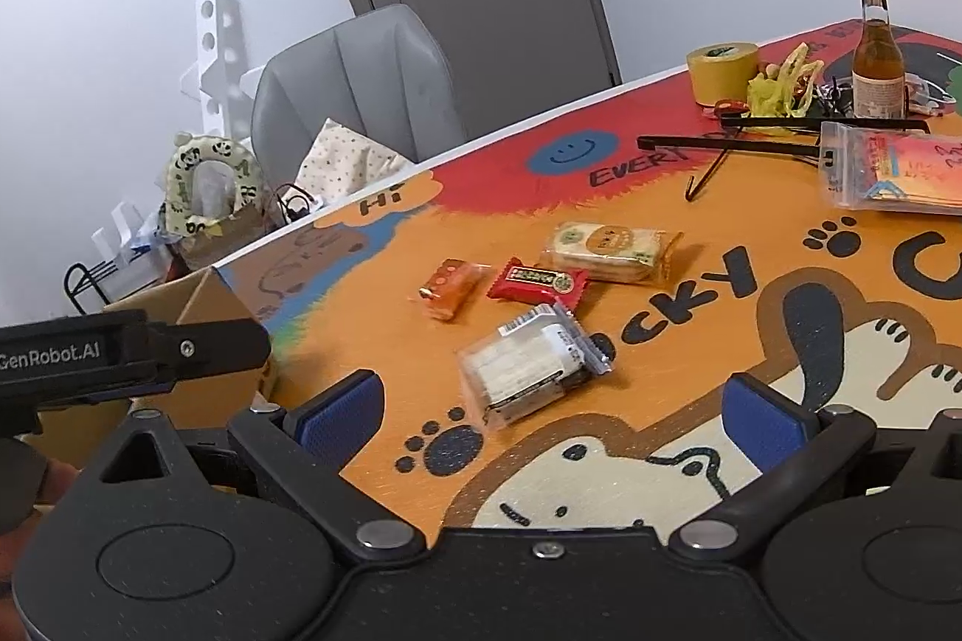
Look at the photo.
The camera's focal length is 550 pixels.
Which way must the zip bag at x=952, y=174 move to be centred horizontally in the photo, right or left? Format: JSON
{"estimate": "left"}
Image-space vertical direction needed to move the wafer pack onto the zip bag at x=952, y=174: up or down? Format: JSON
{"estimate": "up"}
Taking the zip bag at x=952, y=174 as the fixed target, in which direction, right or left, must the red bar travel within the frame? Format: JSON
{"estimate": "right"}
